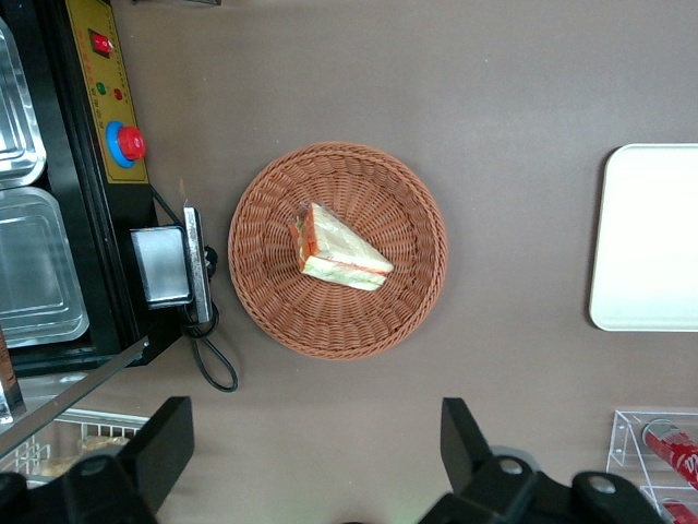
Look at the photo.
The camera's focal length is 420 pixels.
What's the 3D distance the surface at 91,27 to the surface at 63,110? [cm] 11.9
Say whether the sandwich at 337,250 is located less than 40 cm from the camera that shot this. No.
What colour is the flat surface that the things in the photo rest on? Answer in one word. Grey
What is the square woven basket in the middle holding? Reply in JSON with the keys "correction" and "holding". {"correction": "the woven basket is round, not square", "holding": "a sandwich"}
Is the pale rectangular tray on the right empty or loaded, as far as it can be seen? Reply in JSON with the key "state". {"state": "empty"}
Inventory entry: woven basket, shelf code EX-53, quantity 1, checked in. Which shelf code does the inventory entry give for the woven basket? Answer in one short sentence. The shelf code is EX-53.
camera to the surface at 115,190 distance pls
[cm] 50.8
